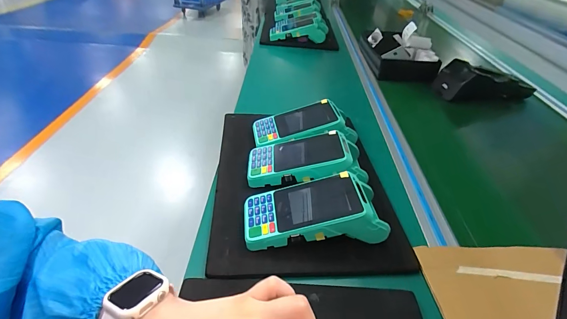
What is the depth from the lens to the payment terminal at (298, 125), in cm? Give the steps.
Edge pixels: (254, 137), (357, 133)
Actual span across the line of sight ~ 18.1 cm
Span in pixels = sqrt((357 - 254)**2 + (137 - 133)**2) = 103 px
Focal length ~ 310 px
Distance = focal length * actual span / span in pixels = 310 * 18.1 / 103 = 54.5 cm
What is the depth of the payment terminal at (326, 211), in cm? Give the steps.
Edge pixels: (243, 234), (389, 225)
Actual span across the line of sight ~ 18.3 cm
Span in pixels = sqrt((389 - 243)**2 + (234 - 225)**2) = 146 px
Distance = focal length * actual span / span in pixels = 310 * 18.3 / 146 = 38.9 cm
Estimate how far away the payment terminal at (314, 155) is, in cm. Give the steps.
Edge pixels: (246, 176), (366, 172)
Actual span across the line of sight ~ 17.9 cm
Span in pixels = sqrt((366 - 246)**2 + (176 - 172)**2) = 120 px
Distance = focal length * actual span / span in pixels = 310 * 17.9 / 120 = 46.2 cm
